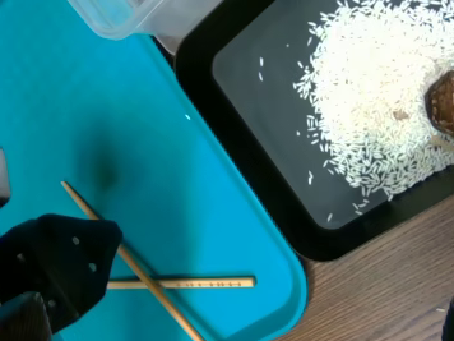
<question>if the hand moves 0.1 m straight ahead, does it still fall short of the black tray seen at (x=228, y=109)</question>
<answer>Yes.</answer>
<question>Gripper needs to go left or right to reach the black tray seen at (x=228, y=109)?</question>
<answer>Left.</answer>
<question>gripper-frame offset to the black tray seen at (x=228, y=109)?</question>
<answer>Left 0.013 m, down 0.025 m and forward 0.245 m.</answer>
